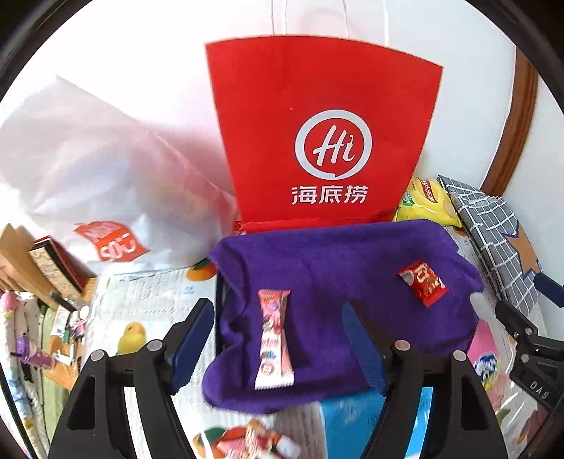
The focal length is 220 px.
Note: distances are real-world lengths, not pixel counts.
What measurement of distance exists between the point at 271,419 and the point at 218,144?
36.9 cm

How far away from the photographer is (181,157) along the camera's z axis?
9.49 inches

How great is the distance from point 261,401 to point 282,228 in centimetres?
21.0

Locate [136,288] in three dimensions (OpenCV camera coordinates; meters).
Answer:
(-0.219, 0.067, 0.280)

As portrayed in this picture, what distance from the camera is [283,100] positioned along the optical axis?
16.0cm

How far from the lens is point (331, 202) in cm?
26.1

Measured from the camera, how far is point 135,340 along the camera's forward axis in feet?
0.751

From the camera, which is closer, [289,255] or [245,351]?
[245,351]

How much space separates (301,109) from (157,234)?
198 mm

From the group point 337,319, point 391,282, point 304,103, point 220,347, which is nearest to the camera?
point 304,103

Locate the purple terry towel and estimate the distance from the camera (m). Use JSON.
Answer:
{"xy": [335, 254], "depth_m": 0.297}

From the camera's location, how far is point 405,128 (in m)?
0.177

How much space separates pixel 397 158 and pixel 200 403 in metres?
0.359

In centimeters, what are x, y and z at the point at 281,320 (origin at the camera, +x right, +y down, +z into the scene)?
(0.3, 8.1, 22.4)

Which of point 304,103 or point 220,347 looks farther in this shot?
point 220,347

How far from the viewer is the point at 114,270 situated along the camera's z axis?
25.6cm

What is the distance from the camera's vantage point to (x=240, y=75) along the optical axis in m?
0.136

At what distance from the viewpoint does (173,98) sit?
8.99 inches
